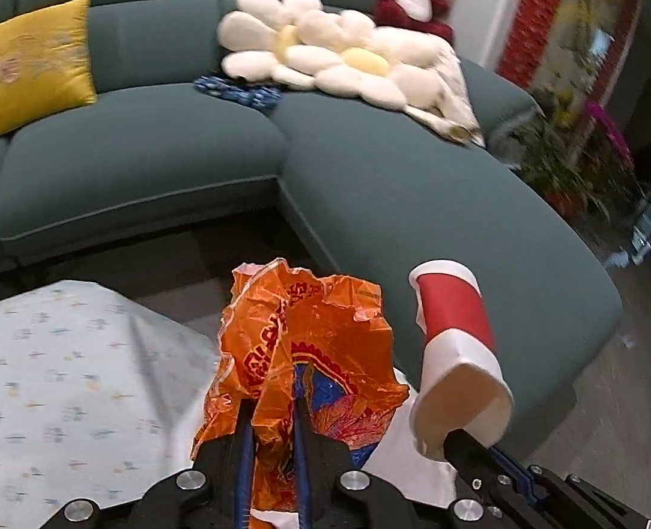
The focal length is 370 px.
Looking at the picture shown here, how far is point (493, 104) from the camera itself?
1166mm

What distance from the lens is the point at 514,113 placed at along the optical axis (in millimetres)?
1175

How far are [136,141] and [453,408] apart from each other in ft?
2.696

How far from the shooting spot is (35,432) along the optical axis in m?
0.242

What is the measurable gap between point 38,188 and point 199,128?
39.2 centimetres

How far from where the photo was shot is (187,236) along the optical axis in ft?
3.583

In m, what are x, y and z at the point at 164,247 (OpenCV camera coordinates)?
(-0.483, -0.062, 1.042)

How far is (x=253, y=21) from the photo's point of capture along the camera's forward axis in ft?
3.422

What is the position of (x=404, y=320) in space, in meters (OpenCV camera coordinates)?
(0.128, 0.088, 0.581)

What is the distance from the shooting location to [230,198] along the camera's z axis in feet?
2.810

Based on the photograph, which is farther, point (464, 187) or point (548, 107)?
point (548, 107)

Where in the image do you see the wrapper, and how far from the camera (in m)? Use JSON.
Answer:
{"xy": [302, 343], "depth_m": 0.134}

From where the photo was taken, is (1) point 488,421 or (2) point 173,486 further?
(1) point 488,421

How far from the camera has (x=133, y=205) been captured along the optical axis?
71.1 centimetres

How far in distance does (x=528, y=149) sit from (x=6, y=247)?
1953mm

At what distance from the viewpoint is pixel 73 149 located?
66.4 centimetres

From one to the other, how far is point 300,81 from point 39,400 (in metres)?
1.106

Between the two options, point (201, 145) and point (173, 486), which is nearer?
point (173, 486)
